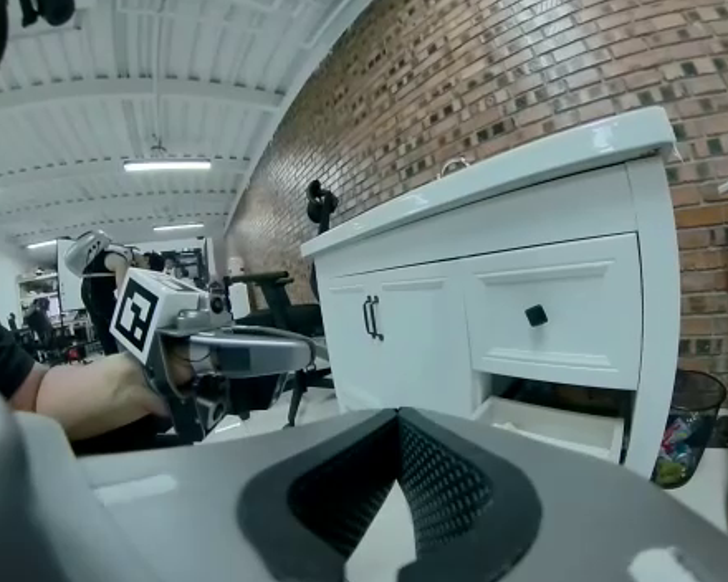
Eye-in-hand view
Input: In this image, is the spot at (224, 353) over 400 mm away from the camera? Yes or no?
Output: no
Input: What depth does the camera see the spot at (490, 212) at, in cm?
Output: Estimated at 36.7 cm.
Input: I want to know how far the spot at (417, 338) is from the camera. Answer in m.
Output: Looks like 0.562 m.
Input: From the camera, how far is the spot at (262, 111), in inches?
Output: It's about 101.1 in away.
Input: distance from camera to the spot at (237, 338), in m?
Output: The depth is 0.204 m.
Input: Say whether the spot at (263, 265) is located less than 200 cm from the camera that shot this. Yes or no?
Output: no
